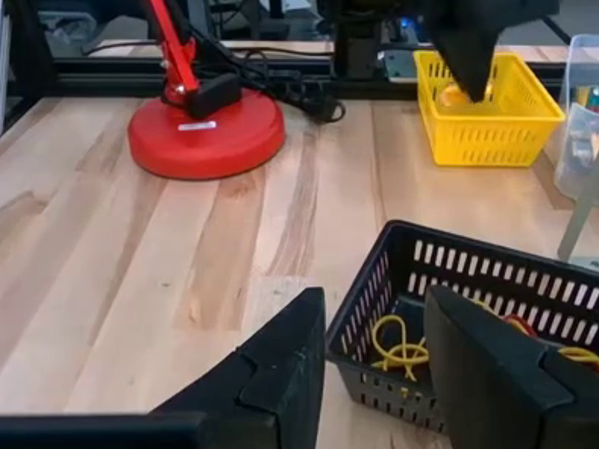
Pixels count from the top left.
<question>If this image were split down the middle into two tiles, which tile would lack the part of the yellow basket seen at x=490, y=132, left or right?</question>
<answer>left</answer>
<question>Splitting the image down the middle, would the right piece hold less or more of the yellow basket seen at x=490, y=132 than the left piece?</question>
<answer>more</answer>
